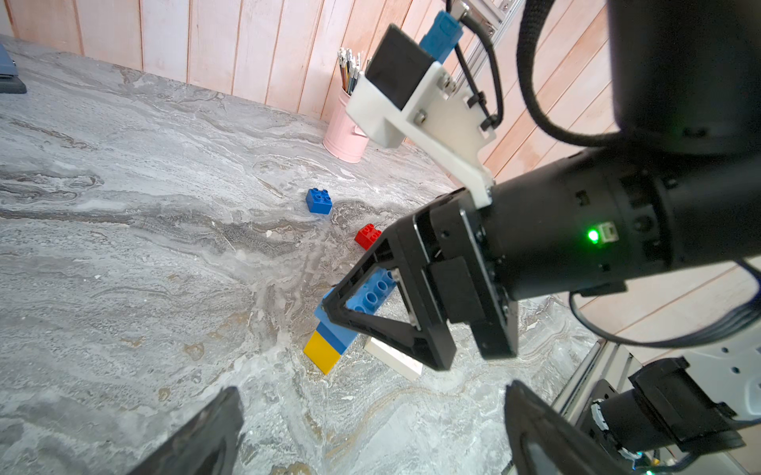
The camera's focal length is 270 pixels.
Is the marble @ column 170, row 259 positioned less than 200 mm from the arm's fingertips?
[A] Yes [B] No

[B] No

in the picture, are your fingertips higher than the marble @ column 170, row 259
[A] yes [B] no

[B] no

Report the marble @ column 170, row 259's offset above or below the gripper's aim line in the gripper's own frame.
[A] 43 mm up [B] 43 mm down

[B] 43 mm down

